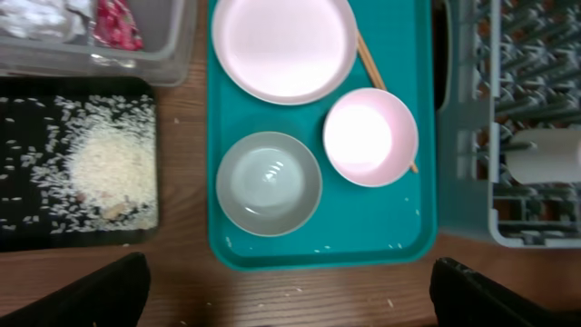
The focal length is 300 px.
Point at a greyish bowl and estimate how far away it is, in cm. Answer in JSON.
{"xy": [269, 183], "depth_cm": 37.8}
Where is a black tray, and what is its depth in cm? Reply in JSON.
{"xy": [18, 237], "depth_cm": 34.2}
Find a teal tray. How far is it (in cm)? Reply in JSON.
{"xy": [418, 226], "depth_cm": 41.1}
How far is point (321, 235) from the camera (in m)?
0.392
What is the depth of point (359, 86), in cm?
40.9
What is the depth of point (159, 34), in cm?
37.4
